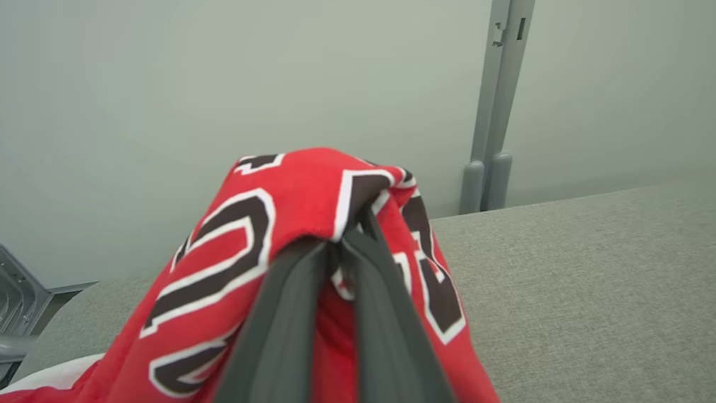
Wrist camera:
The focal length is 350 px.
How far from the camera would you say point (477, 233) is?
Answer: Approximately 32.7 cm.
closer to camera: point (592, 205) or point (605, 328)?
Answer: Point (605, 328) is in front.
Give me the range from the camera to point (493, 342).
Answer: Maybe 25.5 cm.
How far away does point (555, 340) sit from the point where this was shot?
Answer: Estimated at 25.3 cm.
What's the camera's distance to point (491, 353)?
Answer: That's 25.0 cm.
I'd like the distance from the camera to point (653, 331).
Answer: The depth is 25.2 cm.
